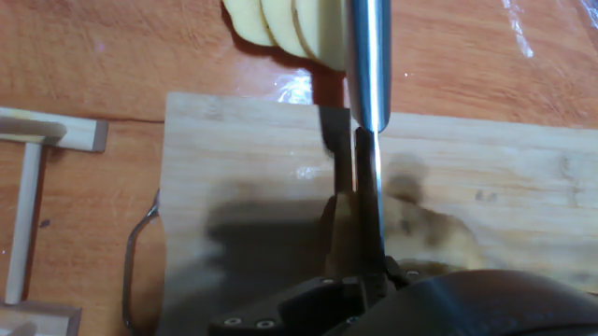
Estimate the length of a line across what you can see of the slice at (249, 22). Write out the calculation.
Physical span ~ 1.9 cm
Edge pixels: (235, 28), (264, 17)
Span in the image = sqrt((264 - 235)**2 + (28 - 17)**2) = 31 px
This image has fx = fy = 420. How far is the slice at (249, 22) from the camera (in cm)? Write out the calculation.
Distance from the camera = focal length * physical span / span in the image = 420 * 1.9 / 31 = 25.7 cm
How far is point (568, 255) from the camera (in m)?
0.29
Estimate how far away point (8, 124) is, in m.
0.24
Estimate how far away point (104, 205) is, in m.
0.28
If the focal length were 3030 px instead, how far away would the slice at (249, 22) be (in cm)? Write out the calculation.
Distance from the camera = focal length * physical span / span in the image = 3030 * 1.9 / 31 = 185.7 cm
